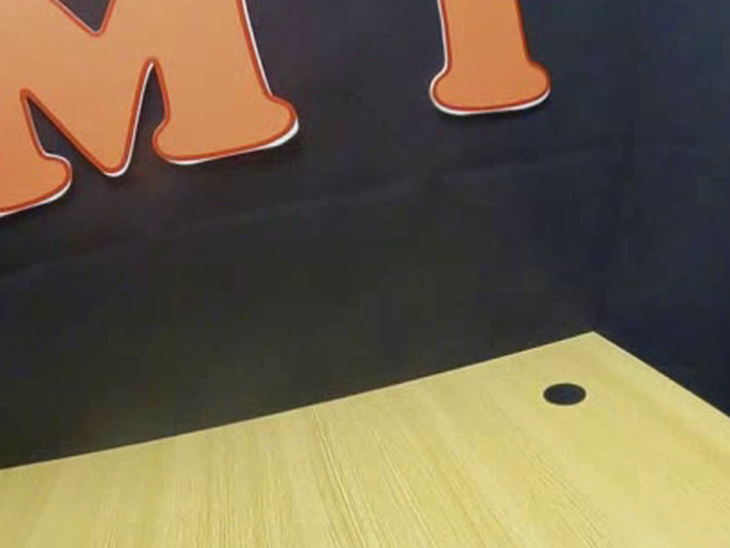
Between the point at (417, 494) and the point at (339, 397), the one closer to the camera is the point at (417, 494).
From the lens, the bare wooden table at pixel (374, 536) is about 0.52 metres away.
The point at (417, 494) and the bare wooden table at pixel (374, 536) are 0.08 metres apart.
Measured from the camera, the point at (307, 136) is 0.63 metres away.
Measured in 3D, the distance from the point at (339, 397) to the point at (82, 478) is 0.39 metres.
Seen from the camera, the point at (63, 78) lies at a depth of 0.54 metres.
The camera is separated from the point at (82, 478) by 0.66 metres.
